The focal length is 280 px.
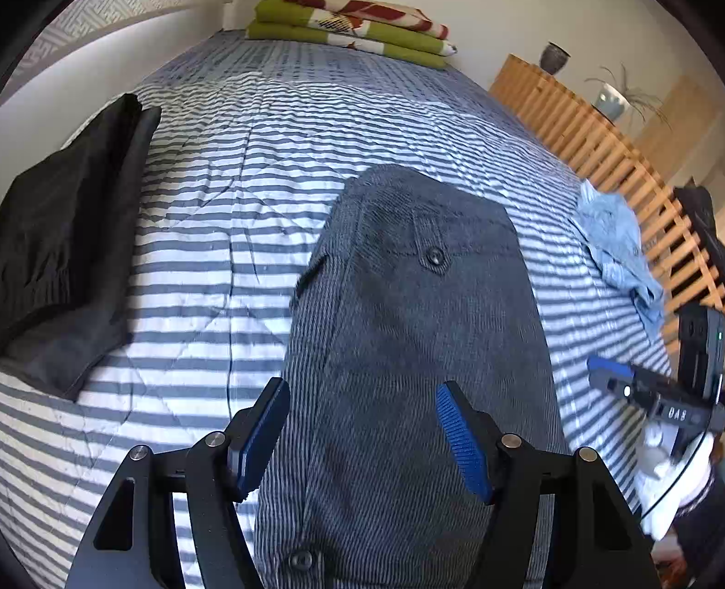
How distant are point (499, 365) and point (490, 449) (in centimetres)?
19.2

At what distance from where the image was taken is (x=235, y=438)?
0.072m

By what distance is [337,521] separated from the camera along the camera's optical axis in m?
0.139

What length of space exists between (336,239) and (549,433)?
28.8 cm

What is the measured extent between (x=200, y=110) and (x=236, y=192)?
34.7 cm

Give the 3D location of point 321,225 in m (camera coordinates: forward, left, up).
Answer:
(0.306, 0.045, 0.076)

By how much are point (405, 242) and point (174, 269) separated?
0.751 ft

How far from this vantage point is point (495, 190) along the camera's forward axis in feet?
1.630

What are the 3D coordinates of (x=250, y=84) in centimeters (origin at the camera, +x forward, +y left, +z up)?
(53.3, 28.5, 54.2)

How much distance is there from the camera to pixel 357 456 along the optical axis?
0.547 feet

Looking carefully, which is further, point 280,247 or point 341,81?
point 341,81

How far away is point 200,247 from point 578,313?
55.8 cm

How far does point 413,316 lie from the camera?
233 mm

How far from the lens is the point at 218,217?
0.909 ft

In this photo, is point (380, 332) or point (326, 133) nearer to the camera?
point (380, 332)

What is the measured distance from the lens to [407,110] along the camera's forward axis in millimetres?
614

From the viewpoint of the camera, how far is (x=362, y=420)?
0.180 metres

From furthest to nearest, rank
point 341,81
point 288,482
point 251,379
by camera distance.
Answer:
1. point 341,81
2. point 251,379
3. point 288,482

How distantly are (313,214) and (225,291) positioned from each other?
137mm

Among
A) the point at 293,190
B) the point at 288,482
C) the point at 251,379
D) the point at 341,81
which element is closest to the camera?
the point at 288,482

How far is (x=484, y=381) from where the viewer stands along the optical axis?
226 mm

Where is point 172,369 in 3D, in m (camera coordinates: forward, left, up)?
(0.190, 0.157, -0.061)
